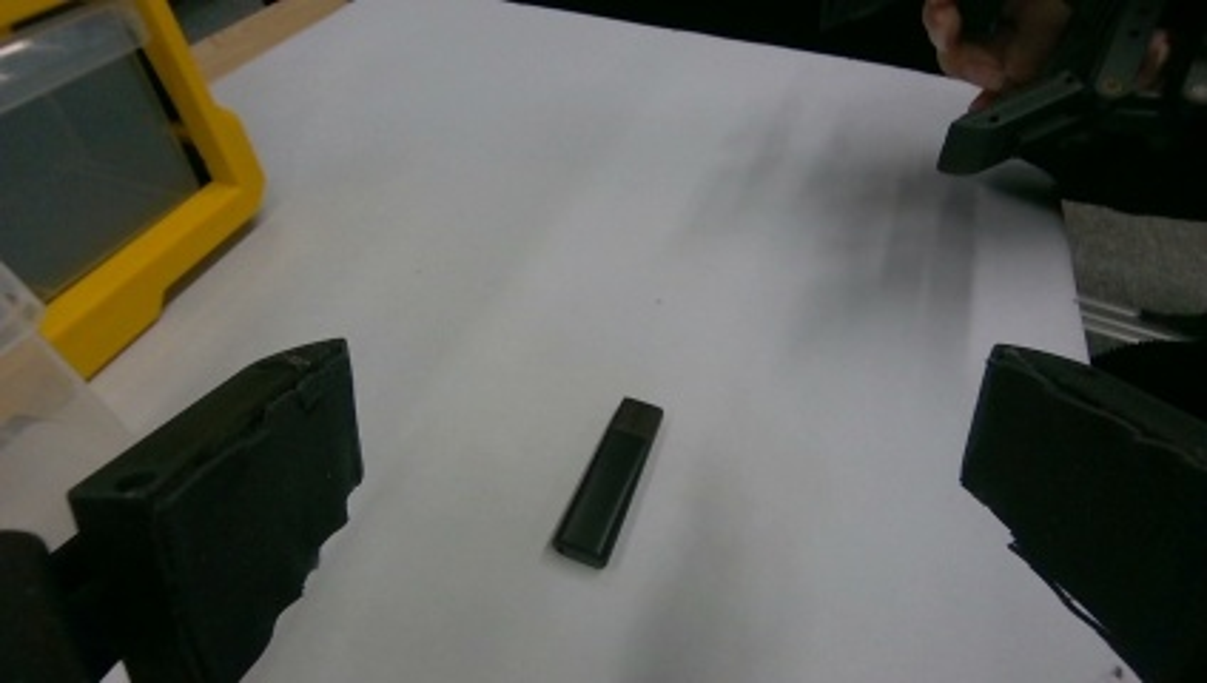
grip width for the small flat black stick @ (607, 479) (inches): 0.7
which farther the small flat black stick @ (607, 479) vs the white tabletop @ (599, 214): white tabletop
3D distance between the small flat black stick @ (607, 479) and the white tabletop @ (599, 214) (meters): 0.151
